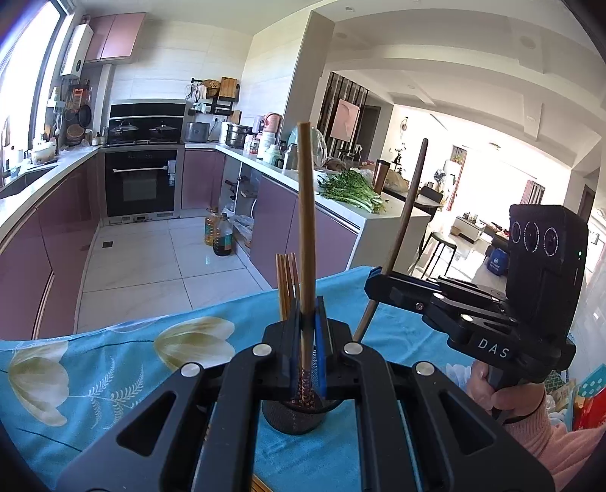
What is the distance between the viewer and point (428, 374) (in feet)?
0.193

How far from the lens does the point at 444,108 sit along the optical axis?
317.4 cm

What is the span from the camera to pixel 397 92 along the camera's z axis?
3.455m

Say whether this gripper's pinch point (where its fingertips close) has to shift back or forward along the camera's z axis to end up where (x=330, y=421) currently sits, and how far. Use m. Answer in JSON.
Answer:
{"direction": "forward", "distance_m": 0.107}

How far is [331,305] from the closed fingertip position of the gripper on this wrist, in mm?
332

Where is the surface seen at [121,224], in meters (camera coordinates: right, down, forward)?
(-1.836, -0.199, 1.788)

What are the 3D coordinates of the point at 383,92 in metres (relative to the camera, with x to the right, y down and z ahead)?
(1.472, -2.893, 3.562)

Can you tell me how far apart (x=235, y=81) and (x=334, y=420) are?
119.47 inches

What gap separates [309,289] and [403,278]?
0.080 m

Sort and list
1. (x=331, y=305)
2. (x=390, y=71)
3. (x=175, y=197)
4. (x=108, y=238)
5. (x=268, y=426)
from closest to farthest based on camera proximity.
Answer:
(x=268, y=426) < (x=331, y=305) < (x=108, y=238) < (x=175, y=197) < (x=390, y=71)

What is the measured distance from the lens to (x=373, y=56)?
193.8cm

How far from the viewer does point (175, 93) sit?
6.185ft

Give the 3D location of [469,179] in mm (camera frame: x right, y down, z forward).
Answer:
(3959, -1575, 4476)

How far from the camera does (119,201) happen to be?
168.8 cm

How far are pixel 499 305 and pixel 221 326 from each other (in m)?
0.355

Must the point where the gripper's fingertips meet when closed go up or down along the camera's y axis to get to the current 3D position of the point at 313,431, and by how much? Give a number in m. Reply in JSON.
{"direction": "down", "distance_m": 0.197}

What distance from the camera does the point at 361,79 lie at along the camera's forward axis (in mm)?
3124

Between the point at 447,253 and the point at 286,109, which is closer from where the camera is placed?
the point at 286,109

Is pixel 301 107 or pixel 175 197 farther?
pixel 175 197

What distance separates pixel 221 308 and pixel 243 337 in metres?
0.062

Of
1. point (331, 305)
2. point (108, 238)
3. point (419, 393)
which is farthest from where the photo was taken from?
point (108, 238)

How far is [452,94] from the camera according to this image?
2539 mm

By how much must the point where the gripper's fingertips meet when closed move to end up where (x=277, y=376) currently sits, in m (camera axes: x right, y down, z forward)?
(-0.009, 0.009, -0.062)

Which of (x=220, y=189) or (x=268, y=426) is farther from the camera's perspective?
(x=220, y=189)

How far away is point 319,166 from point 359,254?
1.055 meters

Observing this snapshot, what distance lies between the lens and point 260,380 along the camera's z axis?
6.7cm

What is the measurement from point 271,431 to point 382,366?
244mm
